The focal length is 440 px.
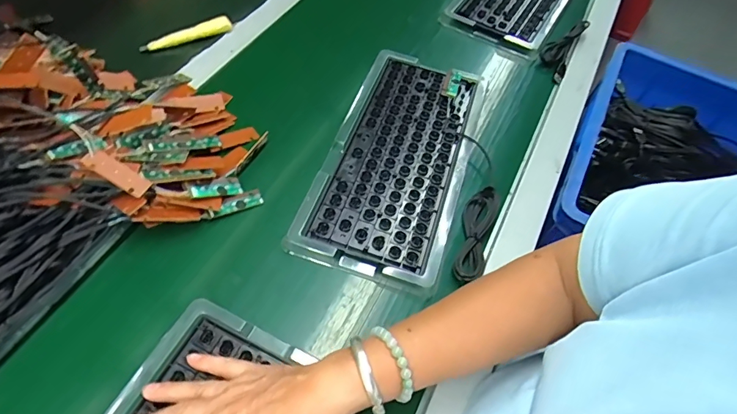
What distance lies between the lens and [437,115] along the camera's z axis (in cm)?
56.0

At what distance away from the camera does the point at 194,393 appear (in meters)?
0.34

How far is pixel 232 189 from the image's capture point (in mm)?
476

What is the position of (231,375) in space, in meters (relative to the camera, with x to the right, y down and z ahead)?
(-0.107, 0.132, 0.347)

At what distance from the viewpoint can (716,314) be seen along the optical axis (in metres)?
0.22

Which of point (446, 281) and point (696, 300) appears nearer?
point (696, 300)

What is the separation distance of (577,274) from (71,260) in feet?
1.41

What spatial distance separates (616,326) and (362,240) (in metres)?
0.24

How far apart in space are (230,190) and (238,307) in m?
0.13

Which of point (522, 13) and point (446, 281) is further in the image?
point (522, 13)

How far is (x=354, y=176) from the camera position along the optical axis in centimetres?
49.2

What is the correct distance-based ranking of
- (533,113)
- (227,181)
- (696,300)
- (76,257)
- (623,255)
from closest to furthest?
(696,300)
(623,255)
(76,257)
(227,181)
(533,113)

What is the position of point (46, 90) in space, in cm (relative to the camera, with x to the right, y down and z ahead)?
(-33.1, -11.9, 45.5)

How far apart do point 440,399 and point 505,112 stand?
397 millimetres

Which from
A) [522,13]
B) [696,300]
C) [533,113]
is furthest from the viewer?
[522,13]

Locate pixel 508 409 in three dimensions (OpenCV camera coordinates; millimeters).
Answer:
(101, 146, 320)

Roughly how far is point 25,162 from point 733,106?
986 mm

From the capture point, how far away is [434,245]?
17.74 inches

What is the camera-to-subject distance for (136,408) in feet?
1.15

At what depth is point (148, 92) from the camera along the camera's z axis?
0.53 m

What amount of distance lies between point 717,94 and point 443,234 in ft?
2.00

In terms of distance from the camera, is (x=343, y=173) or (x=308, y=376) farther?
(x=343, y=173)

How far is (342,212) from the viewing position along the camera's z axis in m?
0.47
